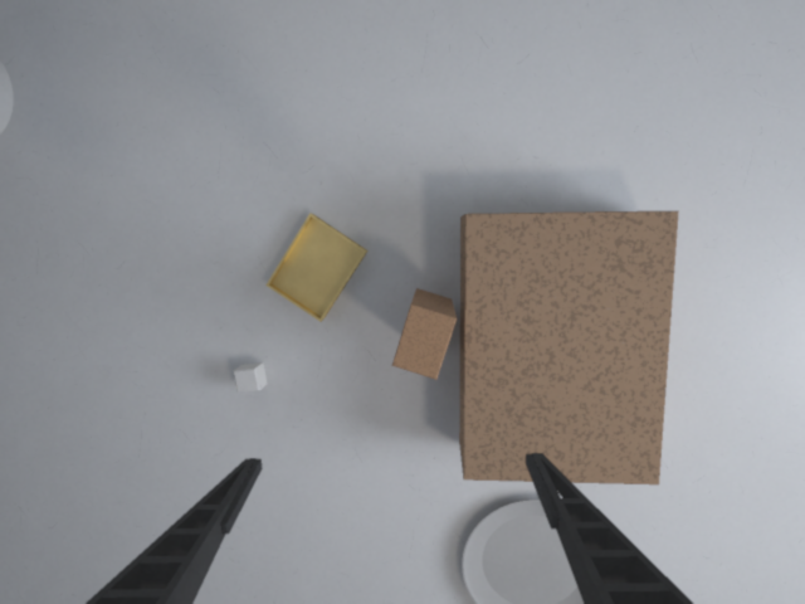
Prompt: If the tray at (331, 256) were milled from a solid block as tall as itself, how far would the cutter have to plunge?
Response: 8 millimeters.

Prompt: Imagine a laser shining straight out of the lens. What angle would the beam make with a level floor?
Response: 81°.

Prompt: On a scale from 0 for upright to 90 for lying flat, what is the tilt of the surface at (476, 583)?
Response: 68°.

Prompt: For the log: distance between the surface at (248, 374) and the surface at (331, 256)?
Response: 125 millimeters.

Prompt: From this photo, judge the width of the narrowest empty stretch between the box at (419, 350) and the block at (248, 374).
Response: 128 millimeters.

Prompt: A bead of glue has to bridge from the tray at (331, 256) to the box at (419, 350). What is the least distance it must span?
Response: 52 millimeters.

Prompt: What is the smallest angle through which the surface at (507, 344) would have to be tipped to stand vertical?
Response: 90°.

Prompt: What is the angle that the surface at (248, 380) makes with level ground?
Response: 0°.

